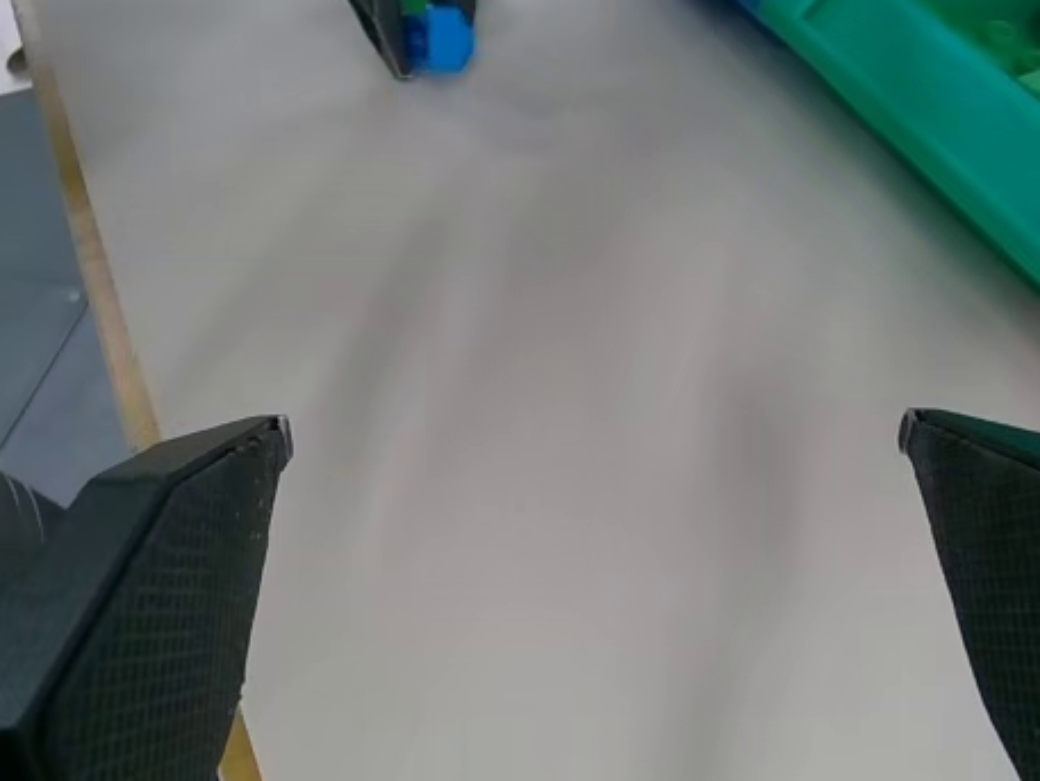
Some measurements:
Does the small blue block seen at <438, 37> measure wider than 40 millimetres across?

No.

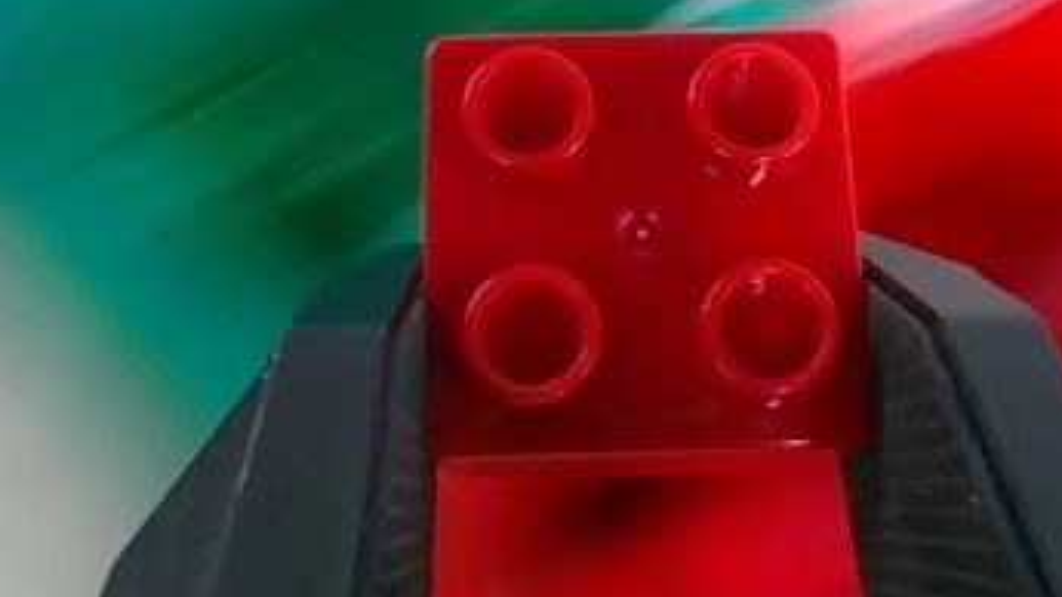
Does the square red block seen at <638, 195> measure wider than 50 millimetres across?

No.

